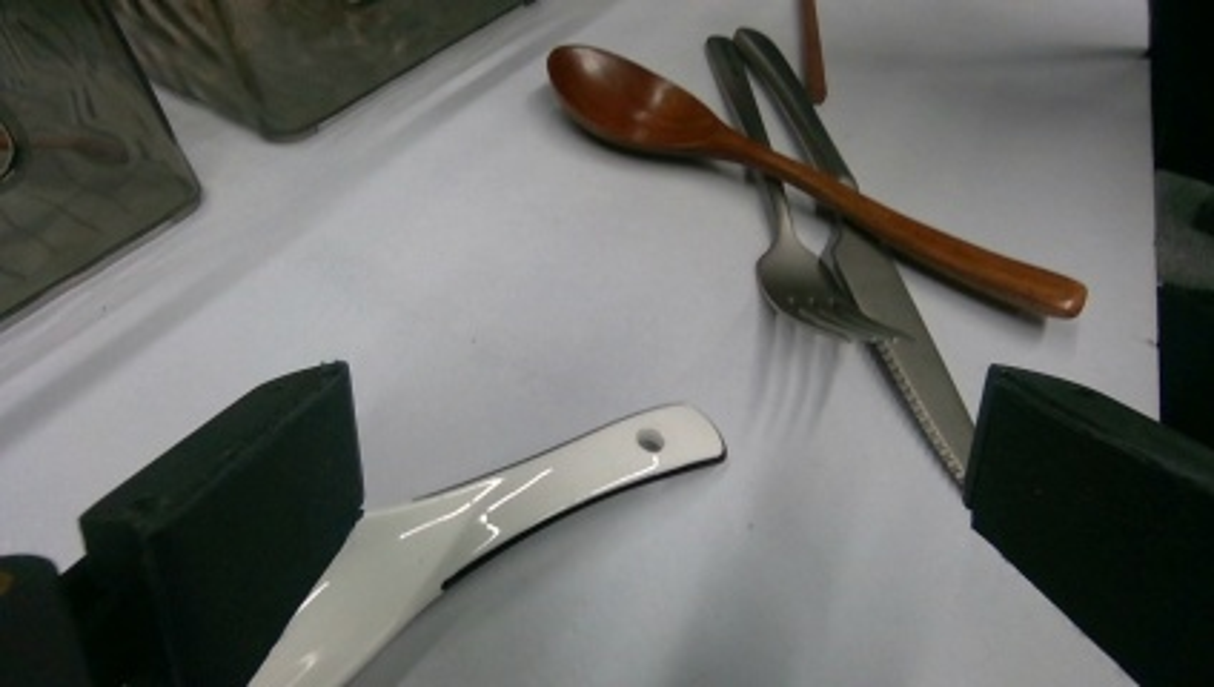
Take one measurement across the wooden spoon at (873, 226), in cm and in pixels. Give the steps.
Actual size ~ 17.6 cm
Endpoints: (547, 66), (1056, 316)
Apparent size = sqrt((1056 - 547)**2 + (316 - 66)**2) = 567 px
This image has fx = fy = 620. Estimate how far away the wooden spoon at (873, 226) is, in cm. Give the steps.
Distance = focal length * actual size / apparent size = 620 * 17.6 / 567 = 19.2 cm
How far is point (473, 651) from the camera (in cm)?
11.6
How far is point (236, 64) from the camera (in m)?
0.184
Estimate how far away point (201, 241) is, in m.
0.175
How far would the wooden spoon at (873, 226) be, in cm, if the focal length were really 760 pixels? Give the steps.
Distance = focal length * actual size / apparent size = 760 * 17.6 / 567 = 23.6 cm
